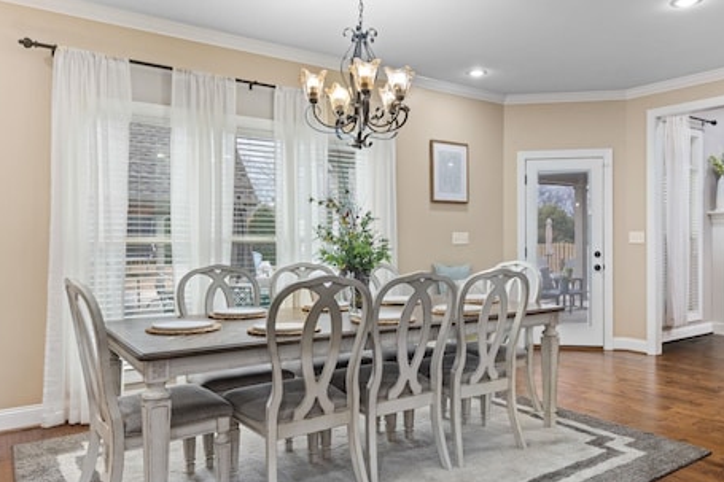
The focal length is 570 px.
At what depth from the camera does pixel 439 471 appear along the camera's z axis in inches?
108

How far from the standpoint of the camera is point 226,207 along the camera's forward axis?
420 centimetres

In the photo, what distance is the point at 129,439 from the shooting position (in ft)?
7.36

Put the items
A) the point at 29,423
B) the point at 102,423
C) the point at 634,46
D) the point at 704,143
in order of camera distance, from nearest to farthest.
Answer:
1. the point at 102,423
2. the point at 29,423
3. the point at 634,46
4. the point at 704,143

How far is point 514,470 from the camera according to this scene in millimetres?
2742

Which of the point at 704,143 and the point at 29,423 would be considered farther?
the point at 704,143

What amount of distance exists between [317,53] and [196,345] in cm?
316

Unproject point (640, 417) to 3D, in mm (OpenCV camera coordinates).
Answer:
(1790, 1135, 3537)

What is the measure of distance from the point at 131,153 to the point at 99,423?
2093 mm

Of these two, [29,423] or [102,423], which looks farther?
[29,423]

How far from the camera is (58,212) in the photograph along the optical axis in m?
3.65

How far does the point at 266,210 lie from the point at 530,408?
95.0 inches

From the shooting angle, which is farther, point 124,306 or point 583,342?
point 583,342

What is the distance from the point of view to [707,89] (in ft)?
16.7

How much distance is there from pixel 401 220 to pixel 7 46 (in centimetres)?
317

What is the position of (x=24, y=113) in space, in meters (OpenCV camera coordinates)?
(-2.06, -0.78, 3.67)

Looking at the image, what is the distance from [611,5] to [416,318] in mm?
2486

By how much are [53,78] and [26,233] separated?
97 centimetres

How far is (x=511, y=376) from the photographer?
3072 millimetres

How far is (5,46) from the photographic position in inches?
143

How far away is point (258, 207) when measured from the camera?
442cm

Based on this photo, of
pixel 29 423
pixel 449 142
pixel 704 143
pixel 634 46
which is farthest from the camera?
pixel 704 143

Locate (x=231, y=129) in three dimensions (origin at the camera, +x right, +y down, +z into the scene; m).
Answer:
(-0.94, -0.81, 4.26)
